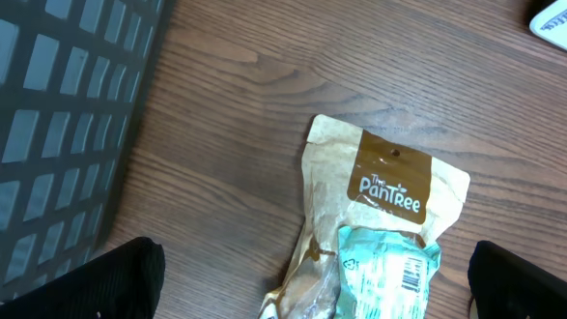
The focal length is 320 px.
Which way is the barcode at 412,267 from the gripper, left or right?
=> Right
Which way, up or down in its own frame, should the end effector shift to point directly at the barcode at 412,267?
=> Down
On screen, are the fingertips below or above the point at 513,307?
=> Above
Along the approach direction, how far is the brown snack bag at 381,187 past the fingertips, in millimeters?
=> 146 mm
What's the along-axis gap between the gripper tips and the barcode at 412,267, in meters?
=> 0.102 m
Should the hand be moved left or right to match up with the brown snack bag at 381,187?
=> Right
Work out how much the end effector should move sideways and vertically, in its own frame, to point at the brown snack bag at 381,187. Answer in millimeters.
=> 59 mm right, then 71 mm down
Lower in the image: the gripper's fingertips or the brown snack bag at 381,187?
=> The gripper's fingertips
